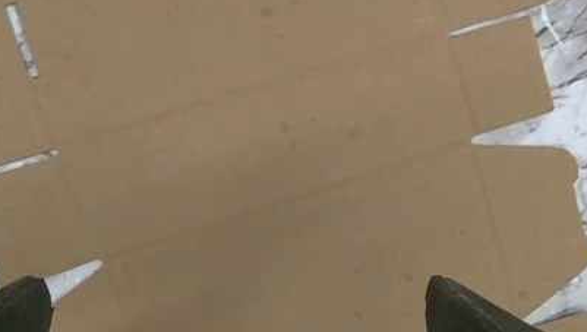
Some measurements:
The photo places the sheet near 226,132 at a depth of 270 mm.
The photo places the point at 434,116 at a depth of 291 mm.
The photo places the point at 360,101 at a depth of 283 mm.
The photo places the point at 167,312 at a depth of 264 mm.
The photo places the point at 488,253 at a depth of 296 mm.
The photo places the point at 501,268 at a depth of 297 mm.
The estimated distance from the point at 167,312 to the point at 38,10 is 134 mm.
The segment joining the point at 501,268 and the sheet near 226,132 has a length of 143 mm.
